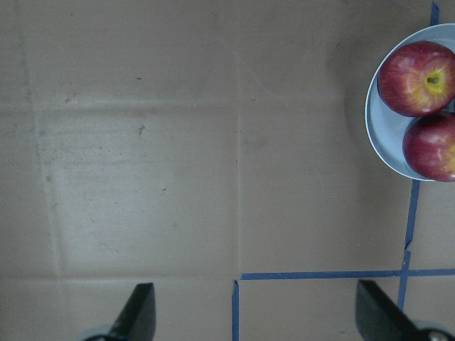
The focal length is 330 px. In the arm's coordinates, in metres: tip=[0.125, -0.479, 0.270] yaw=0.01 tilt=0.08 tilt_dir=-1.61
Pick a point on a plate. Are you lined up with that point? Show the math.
Plate: pixel (386, 126)
Where the gripper would land: (239, 179)
Error right in the image: about 0.182 m
Error up in the image: about 0.066 m
Image right, in the arm's axes = (cos(yaw), sin(yaw)) = (cos(0.01), sin(0.01)) = (1.000, 0.010)
Image up, in the arm's axes = (-sin(yaw), cos(yaw)) = (-0.010, 1.000)
Move = error right * image right + error up * image up = 0.182 * (1.000, 0.010) + 0.066 * (-0.010, 1.000) = (0.181, 0.068) m
Target = tip + move = (0.125, -0.479) + (0.181, 0.068) = (0.306, -0.411) m
Length of the move = sqrt(0.181^2 + 0.068^2) = 0.193 m
Lined up (within 0.02 m)? 0.193 >= 0.02, so no
